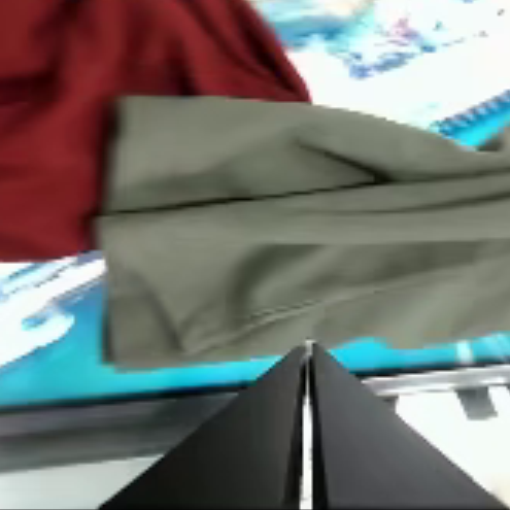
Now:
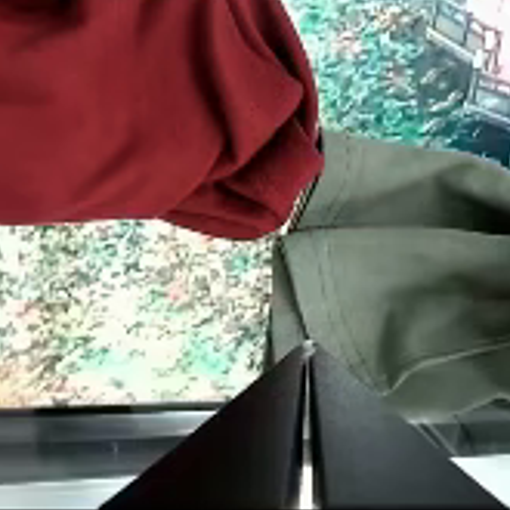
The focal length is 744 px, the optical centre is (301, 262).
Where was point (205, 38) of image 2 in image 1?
[181, 82]
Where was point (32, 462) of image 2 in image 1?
[106, 441]
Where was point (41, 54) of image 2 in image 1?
[22, 136]
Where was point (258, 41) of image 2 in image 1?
[242, 66]
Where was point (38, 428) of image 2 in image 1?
[107, 413]
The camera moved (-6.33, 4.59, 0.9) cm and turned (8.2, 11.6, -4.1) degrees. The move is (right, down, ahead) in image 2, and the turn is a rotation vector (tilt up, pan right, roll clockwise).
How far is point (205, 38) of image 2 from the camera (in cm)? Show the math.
In image 1: (181, 82)
Lens distortion: small
Corrected for the turn = (181, 82) rotated by (-8.2, -11.6, 4.1) degrees = (34, 172)
Parallax in x = 34 - 205 = -171 px
Pixels from centre = 34 - 301 = -267 px
Depth = (focal length · move right - pixels from centre · move ahead) / parallax = (744 · (-6.33) - (-267) · 0.9) / (-171) = (-4709.52 - (-240.3)) / (-171) = -4469.22 / (-171) = 26.1 cm
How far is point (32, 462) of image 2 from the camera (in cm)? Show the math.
In image 1: (106, 441)
Lens distortion: small
Corrected for the turn = (106, 441) rotated by (-8.2, -11.6, 4.1) degrees = (-99, 557)
Parallax in x = -99 - 32 = -131 px
Pixels from centre = -99 - 301 = -400 px
Depth = (focal length · move right - pixels from centre · move ahead) / parallax = (744 · (-6.33) - (-400) · 0.9) / (-131) = (-4709.52 - (-360)) / (-131) = -4349.52 / (-131) = 33.2 cm
